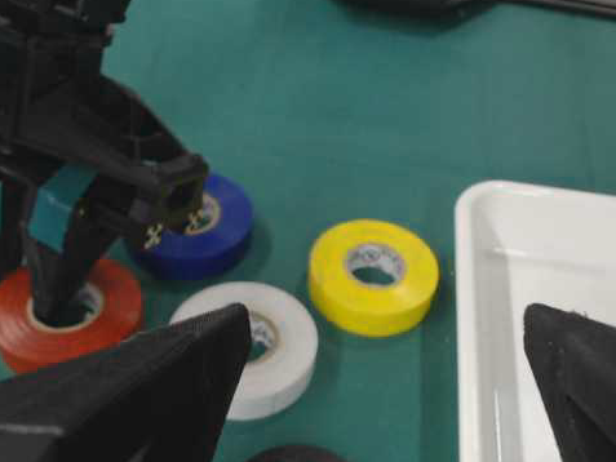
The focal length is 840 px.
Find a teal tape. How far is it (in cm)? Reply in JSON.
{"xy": [57, 196], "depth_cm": 35.1}
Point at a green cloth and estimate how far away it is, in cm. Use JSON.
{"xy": [345, 112], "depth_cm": 58.3}
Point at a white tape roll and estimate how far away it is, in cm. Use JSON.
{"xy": [275, 377], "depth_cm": 40.5}
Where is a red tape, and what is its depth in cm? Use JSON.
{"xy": [31, 345], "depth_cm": 38.8}
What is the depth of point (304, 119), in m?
0.57
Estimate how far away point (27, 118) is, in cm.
33.5
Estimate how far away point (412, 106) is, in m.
0.60
